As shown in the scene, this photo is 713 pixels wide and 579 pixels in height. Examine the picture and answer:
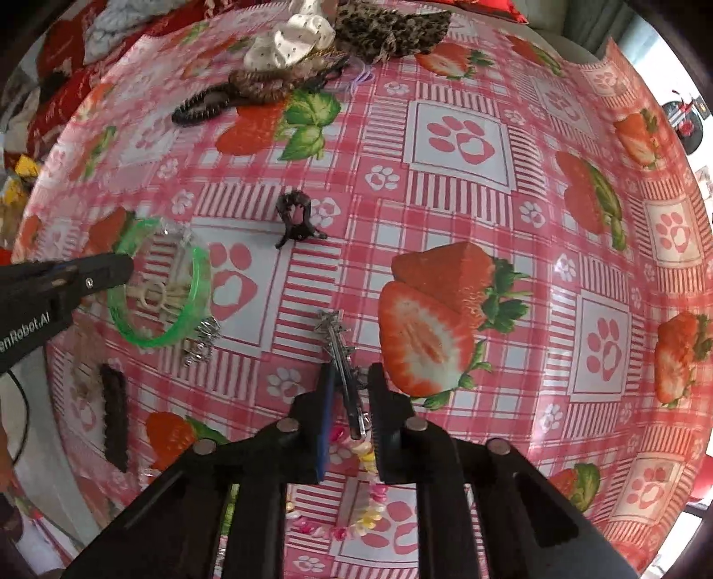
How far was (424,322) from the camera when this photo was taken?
0.133 m

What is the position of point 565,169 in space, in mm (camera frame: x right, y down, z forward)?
(170, -107, 146)

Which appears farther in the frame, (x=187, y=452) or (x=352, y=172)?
(x=352, y=172)

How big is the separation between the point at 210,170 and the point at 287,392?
0.150 m

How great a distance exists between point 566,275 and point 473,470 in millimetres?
140

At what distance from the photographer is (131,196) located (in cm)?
15.4

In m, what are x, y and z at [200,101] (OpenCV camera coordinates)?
(-0.127, -0.173, 0.159)

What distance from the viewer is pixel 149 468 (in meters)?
0.124

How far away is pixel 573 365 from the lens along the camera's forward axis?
12.6cm

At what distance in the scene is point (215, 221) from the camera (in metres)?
0.146

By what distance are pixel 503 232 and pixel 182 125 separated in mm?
257

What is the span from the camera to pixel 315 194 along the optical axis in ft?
0.478

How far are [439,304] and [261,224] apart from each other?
0.105m

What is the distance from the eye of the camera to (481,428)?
0.407 feet

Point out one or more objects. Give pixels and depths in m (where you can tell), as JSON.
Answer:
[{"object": "silver metal hair clip", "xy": [343, 352], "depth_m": 0.128}, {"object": "colourful bead bracelet", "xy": [379, 491]}, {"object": "bangle", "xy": [178, 330]}]

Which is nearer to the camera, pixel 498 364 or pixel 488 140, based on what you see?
pixel 498 364

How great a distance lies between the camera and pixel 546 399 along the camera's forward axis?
12.4 centimetres

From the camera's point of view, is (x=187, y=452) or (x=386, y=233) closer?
(x=187, y=452)
